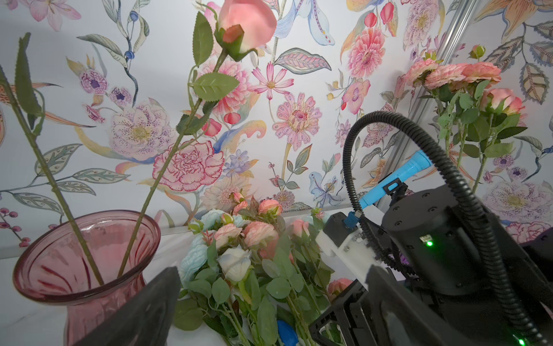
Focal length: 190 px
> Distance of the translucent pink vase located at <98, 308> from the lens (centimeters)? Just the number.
17.3
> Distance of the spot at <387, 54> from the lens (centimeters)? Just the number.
56.5
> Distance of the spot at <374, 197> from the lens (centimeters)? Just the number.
53.7
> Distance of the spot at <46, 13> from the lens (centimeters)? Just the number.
28.2
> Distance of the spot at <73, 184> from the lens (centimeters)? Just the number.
38.6
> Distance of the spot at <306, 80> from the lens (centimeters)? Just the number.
49.2
